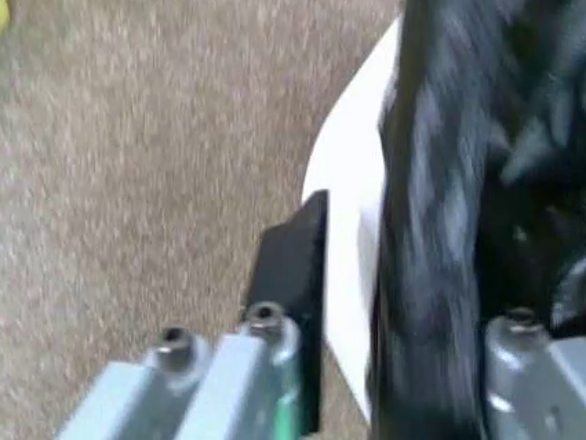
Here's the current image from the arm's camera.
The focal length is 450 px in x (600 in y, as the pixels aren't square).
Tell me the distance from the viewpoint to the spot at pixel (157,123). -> 32.4 cm.
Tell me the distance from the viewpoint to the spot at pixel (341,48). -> 37.8 cm.
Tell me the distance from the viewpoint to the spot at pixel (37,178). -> 29.7 cm.
